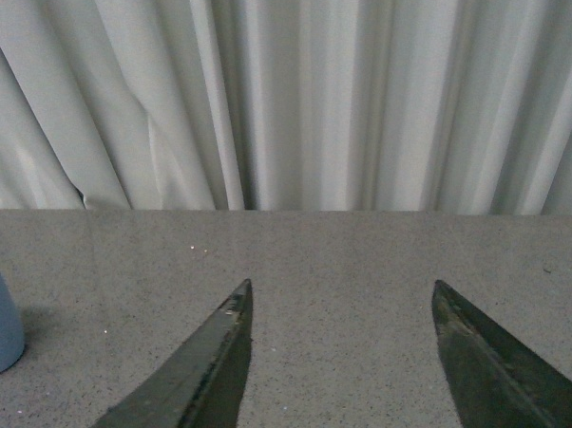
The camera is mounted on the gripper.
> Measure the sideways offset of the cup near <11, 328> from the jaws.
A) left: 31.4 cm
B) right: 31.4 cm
A
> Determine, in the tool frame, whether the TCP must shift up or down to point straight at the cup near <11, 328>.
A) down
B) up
A
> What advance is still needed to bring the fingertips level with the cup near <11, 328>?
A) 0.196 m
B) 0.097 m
A
